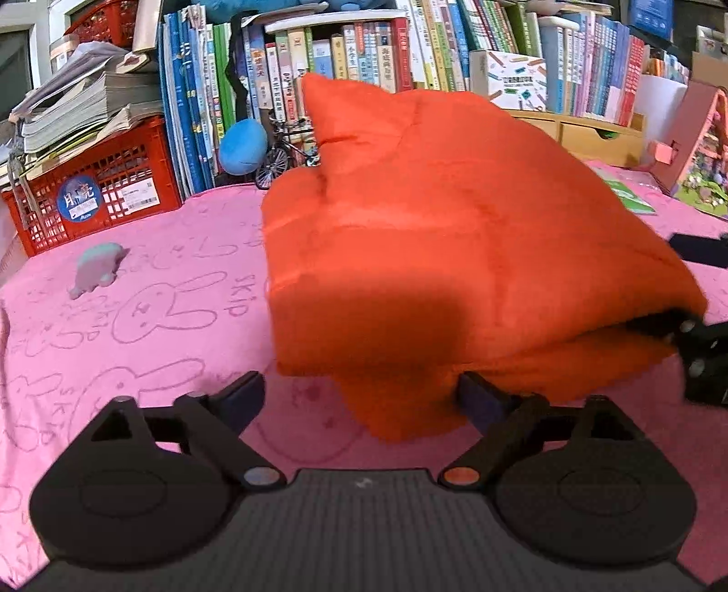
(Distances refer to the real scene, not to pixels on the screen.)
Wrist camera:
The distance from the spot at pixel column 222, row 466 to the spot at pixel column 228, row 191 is 447 mm.
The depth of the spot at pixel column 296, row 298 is 111 mm.
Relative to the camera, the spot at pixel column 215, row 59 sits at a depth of 351 mm.
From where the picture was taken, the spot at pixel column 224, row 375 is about 180 mm away.
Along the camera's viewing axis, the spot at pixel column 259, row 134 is 398 mm out.
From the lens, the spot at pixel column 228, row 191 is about 437 mm away.
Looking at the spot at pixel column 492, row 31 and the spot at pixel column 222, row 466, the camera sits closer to the spot at pixel column 222, row 466.
